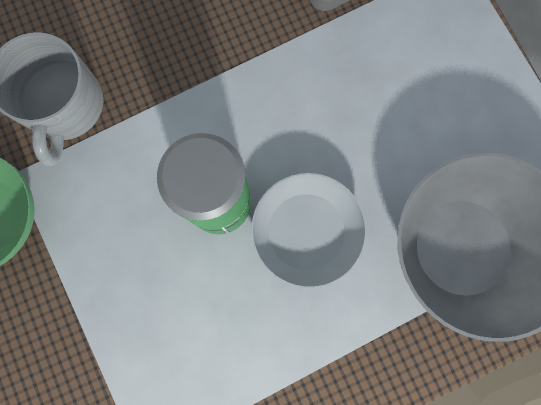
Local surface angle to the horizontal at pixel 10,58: 89°
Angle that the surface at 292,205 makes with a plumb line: 90°
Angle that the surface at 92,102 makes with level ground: 89°
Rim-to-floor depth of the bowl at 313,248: 0.024m
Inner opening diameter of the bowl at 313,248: 0.087m
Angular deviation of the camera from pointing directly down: 7°
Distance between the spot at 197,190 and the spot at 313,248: 0.153m
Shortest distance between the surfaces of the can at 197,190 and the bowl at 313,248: 0.005m
